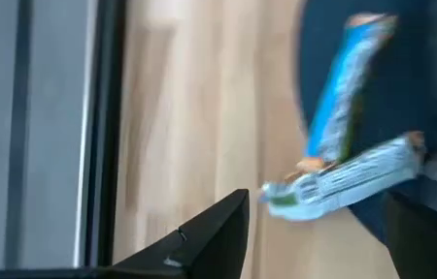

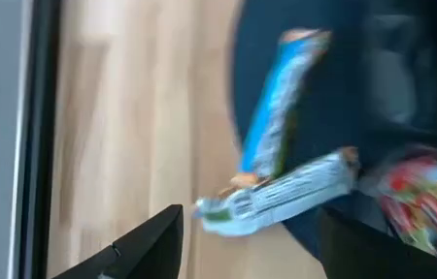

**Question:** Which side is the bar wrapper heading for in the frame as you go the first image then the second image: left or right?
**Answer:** left

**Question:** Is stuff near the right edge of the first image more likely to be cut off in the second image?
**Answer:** no

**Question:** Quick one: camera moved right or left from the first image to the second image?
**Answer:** right

